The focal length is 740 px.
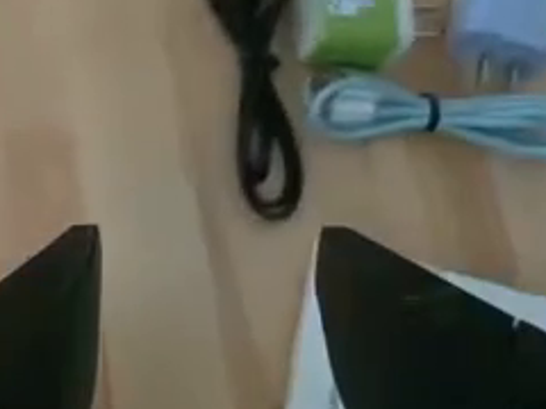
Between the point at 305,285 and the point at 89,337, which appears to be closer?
the point at 89,337

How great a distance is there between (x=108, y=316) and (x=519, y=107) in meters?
0.19

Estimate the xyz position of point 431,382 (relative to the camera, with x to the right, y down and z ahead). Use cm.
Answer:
(1.5, 1.7, 7.8)

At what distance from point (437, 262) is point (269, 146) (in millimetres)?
81

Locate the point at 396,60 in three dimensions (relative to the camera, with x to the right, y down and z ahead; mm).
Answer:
(52, -62, 325)

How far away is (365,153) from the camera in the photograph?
313 millimetres

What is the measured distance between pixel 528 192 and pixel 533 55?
57 mm

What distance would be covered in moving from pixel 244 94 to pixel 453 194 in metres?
0.10

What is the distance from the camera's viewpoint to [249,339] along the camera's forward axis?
28.7 cm

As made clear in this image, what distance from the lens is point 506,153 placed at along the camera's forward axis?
0.33 metres

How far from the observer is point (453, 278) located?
306 mm

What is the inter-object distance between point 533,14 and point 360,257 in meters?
0.25

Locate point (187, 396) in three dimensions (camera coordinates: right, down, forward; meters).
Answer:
(-0.032, 0.070, 0.277)

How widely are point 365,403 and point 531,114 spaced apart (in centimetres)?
24.8

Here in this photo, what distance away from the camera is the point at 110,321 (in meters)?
0.27

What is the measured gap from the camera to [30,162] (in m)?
0.28

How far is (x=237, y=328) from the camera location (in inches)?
11.26

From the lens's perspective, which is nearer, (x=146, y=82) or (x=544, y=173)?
(x=146, y=82)

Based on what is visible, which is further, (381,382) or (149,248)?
(149,248)

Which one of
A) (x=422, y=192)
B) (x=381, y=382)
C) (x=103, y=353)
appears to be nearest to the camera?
(x=381, y=382)

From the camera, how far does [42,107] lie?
0.919 feet

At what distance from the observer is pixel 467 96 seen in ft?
1.09

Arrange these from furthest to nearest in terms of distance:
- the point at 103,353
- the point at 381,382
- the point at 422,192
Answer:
the point at 422,192, the point at 103,353, the point at 381,382
